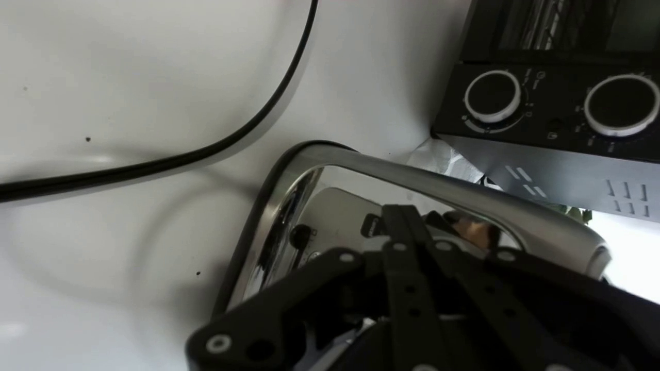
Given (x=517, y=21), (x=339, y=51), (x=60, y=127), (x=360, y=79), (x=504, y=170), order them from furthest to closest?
(x=504, y=170)
(x=517, y=21)
(x=360, y=79)
(x=339, y=51)
(x=60, y=127)

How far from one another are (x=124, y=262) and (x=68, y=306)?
0.030 meters

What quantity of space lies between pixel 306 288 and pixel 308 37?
0.642 feet

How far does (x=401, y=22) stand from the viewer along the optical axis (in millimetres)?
318

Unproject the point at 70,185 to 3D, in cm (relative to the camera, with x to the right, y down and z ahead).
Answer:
(-11.8, -0.1, 17.1)

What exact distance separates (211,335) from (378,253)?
64mm

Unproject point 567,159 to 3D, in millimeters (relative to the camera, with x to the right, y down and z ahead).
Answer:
(188, -22, 302)

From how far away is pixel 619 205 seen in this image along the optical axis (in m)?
0.381

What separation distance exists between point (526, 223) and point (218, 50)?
178 millimetres

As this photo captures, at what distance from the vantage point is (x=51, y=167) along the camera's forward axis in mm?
166

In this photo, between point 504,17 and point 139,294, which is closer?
point 139,294

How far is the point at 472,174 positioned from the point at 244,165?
30.5cm

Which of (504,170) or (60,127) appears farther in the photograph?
(504,170)

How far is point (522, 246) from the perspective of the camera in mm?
150

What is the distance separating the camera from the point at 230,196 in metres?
0.231

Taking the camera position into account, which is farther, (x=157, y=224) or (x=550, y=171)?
(x=550, y=171)

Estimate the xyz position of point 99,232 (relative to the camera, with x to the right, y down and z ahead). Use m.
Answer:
(-0.113, 0.022, 0.184)

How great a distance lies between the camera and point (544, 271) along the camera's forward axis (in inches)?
4.41

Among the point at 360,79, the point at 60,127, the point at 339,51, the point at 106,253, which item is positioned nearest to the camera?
the point at 60,127

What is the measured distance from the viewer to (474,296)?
0.095 m

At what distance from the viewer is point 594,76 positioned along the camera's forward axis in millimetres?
280

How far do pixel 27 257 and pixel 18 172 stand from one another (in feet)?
0.125

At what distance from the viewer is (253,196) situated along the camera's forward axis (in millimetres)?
243
